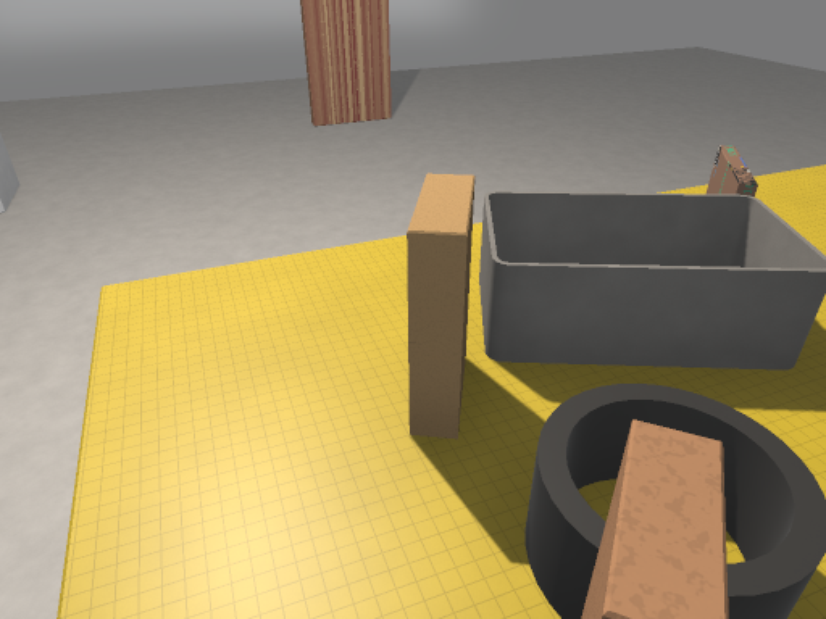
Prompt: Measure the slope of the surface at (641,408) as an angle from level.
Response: 89 deg

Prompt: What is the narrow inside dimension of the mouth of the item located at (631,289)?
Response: 10.1 cm

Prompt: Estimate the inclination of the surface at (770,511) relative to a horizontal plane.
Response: 90 deg

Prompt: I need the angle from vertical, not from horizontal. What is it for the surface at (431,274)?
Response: 0 deg

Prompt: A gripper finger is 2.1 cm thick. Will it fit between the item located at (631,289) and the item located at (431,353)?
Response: no

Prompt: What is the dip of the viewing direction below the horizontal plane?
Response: 32 deg

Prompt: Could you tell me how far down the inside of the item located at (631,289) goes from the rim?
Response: 6.1 cm

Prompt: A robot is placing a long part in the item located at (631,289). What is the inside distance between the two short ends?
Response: 17.3 cm

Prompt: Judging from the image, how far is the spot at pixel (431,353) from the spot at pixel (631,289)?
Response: 12.3 cm

